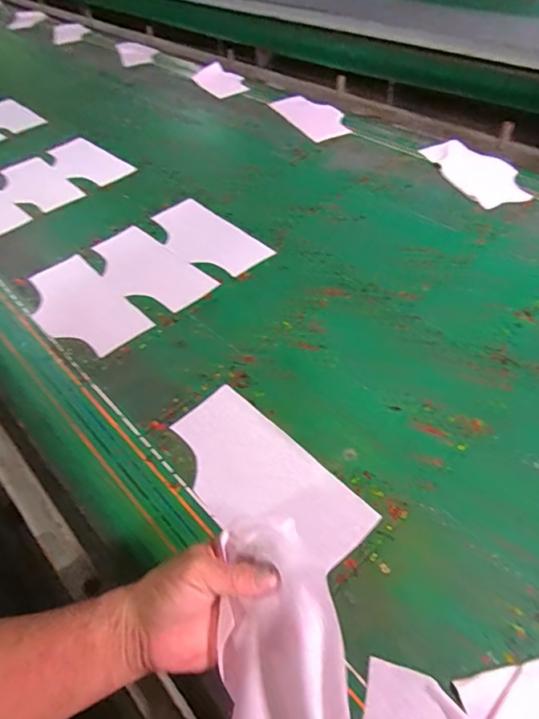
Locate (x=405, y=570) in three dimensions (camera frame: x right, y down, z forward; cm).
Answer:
(16.3, 25.3, 56.8)

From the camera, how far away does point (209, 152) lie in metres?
1.480

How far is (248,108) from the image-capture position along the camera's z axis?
59.61 inches

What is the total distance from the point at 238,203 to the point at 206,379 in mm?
540

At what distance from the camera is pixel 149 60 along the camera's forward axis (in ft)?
6.781

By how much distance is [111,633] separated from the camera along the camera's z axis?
1.196 feet

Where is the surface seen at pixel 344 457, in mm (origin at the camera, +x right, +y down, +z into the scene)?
(106, 139, 670)

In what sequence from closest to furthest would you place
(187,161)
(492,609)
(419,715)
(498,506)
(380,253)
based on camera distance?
(419,715) < (492,609) < (498,506) < (380,253) < (187,161)

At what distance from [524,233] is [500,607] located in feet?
2.501

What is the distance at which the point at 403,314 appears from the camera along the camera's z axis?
2.812 ft

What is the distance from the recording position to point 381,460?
66.6 centimetres

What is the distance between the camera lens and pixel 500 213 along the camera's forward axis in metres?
1.052

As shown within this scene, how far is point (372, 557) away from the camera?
1.890ft

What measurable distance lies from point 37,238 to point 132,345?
0.590 metres

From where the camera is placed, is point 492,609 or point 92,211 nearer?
point 492,609

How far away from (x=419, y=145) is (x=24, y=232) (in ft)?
3.520

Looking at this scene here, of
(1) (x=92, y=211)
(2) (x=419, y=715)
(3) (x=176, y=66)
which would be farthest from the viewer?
(3) (x=176, y=66)

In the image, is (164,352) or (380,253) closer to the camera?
(164,352)

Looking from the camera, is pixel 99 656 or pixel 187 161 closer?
pixel 99 656

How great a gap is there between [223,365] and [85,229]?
71.6 centimetres

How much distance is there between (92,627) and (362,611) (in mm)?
307

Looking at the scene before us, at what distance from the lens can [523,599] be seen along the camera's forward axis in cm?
53.7

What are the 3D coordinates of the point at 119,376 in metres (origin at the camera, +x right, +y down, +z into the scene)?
(-0.257, 0.029, 0.809)
